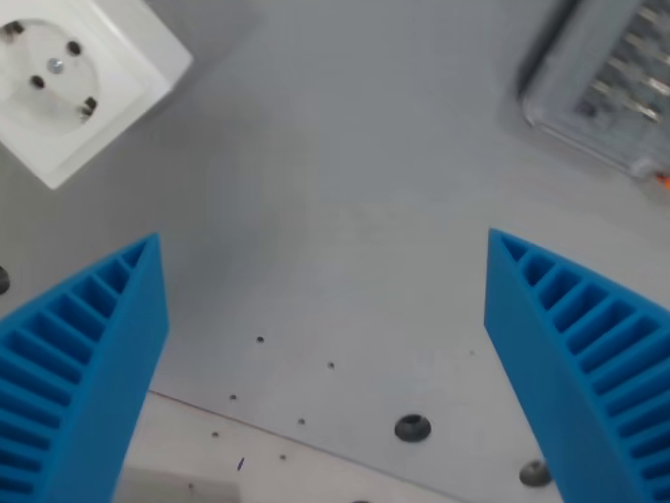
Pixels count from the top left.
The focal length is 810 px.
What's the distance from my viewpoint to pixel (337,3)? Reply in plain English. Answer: 12.3 inches or so.
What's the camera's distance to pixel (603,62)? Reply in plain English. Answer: Close to 12.2 inches.
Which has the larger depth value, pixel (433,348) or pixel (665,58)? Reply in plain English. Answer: Pixel (433,348) is deeper.
